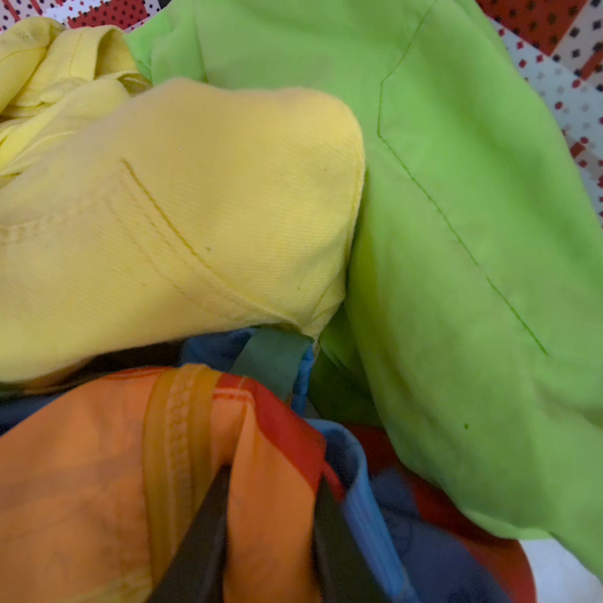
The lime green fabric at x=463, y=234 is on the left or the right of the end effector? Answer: right
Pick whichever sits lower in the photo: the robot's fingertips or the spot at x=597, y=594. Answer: the spot at x=597, y=594
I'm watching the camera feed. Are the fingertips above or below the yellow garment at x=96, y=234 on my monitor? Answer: below
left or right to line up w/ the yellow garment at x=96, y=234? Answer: left
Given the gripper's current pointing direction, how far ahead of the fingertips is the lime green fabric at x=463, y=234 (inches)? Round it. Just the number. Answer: 2
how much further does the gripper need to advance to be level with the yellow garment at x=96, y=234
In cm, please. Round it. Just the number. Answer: 3
